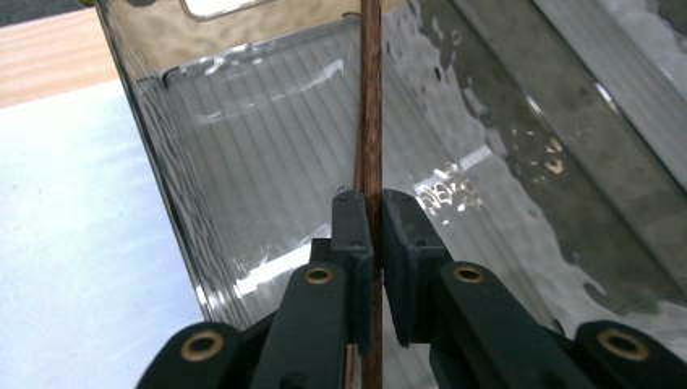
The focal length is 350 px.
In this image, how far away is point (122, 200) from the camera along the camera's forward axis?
0.20 m

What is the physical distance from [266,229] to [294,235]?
0.02 meters

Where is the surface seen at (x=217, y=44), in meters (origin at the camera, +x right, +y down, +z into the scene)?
(-0.084, -0.100, 0.234)

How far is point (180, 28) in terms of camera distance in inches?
8.37

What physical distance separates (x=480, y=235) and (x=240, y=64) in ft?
0.63

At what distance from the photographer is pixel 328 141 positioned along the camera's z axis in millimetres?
221

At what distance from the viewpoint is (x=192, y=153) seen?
0.21 metres

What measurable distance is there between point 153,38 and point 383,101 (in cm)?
14.6

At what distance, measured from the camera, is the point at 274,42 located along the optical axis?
247 millimetres

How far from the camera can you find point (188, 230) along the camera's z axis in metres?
0.13

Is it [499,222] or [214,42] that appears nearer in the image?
[499,222]

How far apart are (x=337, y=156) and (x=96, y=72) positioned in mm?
185

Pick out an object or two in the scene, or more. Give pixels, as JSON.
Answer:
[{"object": "thin dark-brown wooden chopstick", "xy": [370, 104]}]

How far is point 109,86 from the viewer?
22.7cm

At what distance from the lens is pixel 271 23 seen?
0.783 ft

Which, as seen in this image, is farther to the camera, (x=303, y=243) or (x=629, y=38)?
(x=629, y=38)

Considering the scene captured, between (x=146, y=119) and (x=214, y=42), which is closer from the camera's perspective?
(x=146, y=119)

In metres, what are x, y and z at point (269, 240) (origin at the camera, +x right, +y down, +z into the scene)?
(-0.041, 0.025, 0.196)
